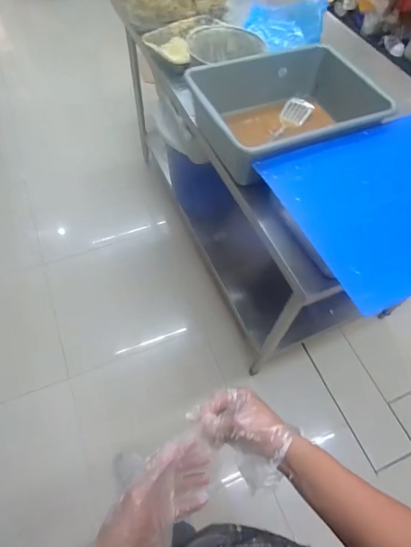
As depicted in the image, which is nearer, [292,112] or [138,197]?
[292,112]

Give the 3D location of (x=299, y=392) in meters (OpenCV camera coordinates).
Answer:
(0.405, 0.511, 1.494)

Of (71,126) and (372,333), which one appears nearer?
(372,333)

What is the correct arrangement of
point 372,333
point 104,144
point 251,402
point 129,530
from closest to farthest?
point 129,530
point 251,402
point 372,333
point 104,144

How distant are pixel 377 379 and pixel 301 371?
18.60 inches

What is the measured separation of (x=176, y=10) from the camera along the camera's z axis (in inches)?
46.65

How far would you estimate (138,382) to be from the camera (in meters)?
1.660

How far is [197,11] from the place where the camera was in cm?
120.9

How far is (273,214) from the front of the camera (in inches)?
31.78

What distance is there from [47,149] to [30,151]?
10.6 centimetres

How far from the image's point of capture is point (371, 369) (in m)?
1.684

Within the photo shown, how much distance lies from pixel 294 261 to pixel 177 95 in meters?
0.660

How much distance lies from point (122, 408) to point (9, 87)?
6.658 ft

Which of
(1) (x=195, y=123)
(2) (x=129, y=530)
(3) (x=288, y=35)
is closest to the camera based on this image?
(2) (x=129, y=530)

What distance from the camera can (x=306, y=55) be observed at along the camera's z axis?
3.185ft

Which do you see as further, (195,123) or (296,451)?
(195,123)

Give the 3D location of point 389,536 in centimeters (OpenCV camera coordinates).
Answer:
(19.6, 27.9, 36.9)

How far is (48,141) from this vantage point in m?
2.267

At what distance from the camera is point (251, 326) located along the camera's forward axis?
139.7 cm

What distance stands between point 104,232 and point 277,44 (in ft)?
5.455

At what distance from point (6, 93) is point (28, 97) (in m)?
0.123

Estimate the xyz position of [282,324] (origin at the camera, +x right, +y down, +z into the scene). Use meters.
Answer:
(0.228, 0.152, 1.030)

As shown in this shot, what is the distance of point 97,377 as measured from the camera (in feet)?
5.246
